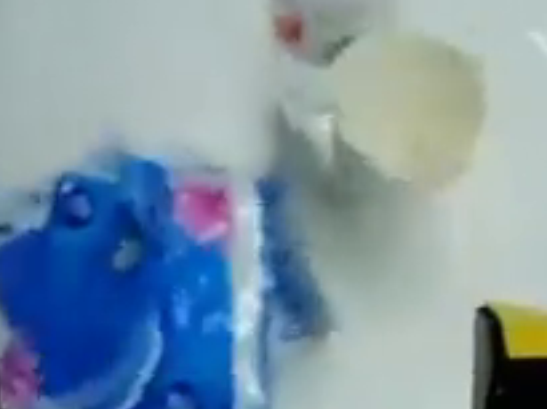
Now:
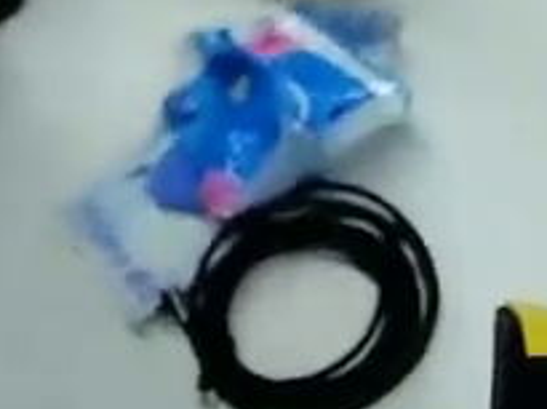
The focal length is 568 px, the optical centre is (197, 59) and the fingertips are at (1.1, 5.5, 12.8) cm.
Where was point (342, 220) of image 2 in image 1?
out of view
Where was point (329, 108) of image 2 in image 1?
[176, 378]
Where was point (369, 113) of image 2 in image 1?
out of view
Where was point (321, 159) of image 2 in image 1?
out of view
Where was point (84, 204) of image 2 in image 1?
out of view
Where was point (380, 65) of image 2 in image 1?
[272, 359]
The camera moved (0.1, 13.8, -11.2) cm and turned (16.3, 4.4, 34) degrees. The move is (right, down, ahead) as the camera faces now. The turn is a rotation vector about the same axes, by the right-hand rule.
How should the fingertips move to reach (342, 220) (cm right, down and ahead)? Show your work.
Match in image 1: out of view, so can't triangulate
Depth by eye ≈ 24.1 cm
Right of the camera ≈ 6.5 cm
Down from the camera ≈ 7.2 cm
From the fingertips = (right, down, depth) - fingertips = (6.5, 7.2, 24.1) - (1.1, 5.5, 12.8) = (5.4, 1.7, 11.3) cm
Between the fingers? no
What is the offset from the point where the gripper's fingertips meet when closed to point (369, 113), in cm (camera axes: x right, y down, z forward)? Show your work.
Match in image 1: out of view, so can't triangulate
Depth by eye ≈ 24.5 cm
Right of the camera ≈ 7.7 cm
Down from the camera ≈ 2.4 cm
From the fingertips = (right, down, depth) - fingertips = (7.7, 2.4, 24.5) - (1.1, 5.5, 12.8) = (6.6, -3.1, 11.7) cm
Between the fingers? no
